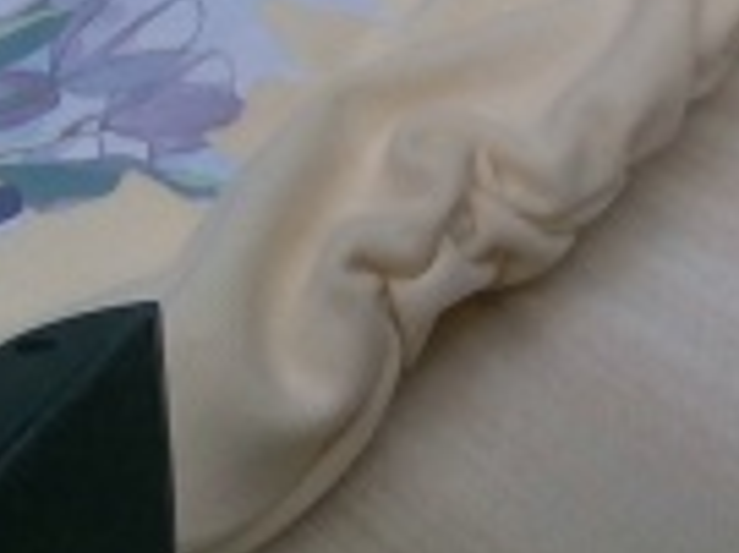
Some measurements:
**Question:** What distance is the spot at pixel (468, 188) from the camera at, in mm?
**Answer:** Estimated at 137 mm.

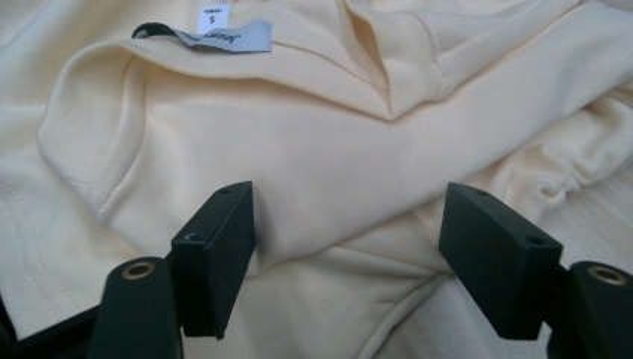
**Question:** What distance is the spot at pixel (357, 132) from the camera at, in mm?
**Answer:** Estimated at 100 mm.

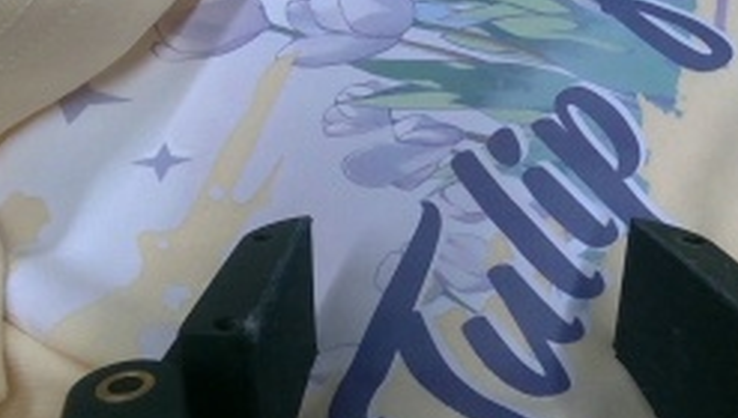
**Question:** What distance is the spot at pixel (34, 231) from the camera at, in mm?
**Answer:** Estimated at 124 mm.

